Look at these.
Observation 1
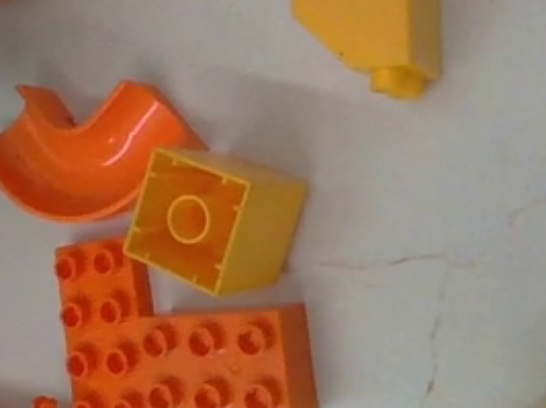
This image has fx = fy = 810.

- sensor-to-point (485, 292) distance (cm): 22.7
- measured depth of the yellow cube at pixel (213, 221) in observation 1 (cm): 21.6
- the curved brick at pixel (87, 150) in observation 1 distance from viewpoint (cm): 26.5
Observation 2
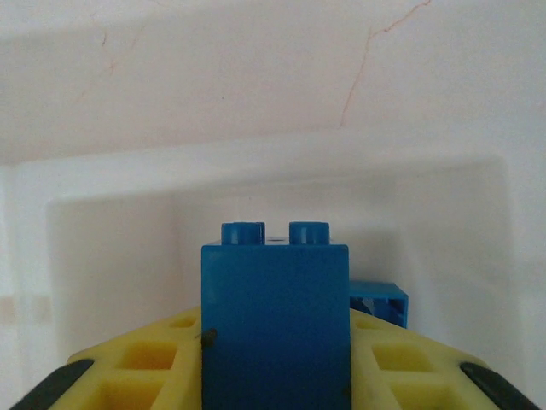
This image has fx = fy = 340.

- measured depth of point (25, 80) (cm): 16.2
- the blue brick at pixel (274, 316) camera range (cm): 7.1
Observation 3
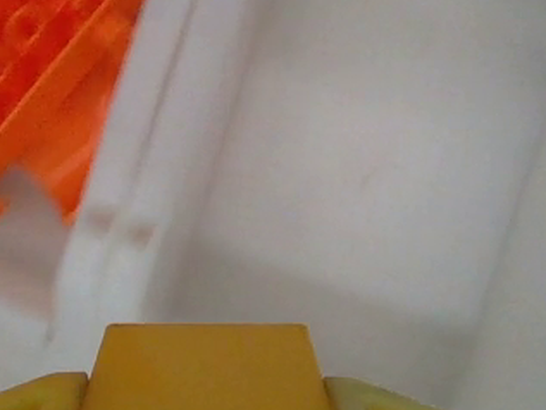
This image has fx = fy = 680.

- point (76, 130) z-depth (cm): 20.7
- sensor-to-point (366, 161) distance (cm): 23.1
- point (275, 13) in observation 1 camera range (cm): 25.0
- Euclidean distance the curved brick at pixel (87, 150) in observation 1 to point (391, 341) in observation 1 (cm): 11.3
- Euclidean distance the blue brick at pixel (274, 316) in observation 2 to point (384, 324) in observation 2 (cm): 2.8
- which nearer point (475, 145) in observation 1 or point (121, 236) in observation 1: point (475, 145) in observation 1
